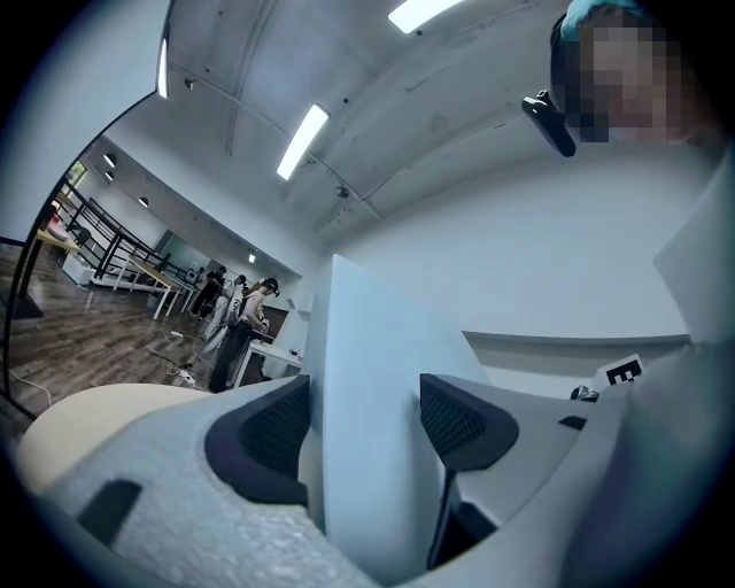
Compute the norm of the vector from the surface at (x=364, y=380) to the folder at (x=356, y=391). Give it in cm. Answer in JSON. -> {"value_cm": 0.9}
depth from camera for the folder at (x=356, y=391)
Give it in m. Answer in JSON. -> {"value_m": 0.088}
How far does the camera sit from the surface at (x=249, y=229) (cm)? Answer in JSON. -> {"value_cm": 277.8}
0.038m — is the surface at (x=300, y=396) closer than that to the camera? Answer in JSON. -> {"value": false}
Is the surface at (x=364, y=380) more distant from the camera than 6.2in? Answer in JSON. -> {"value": false}
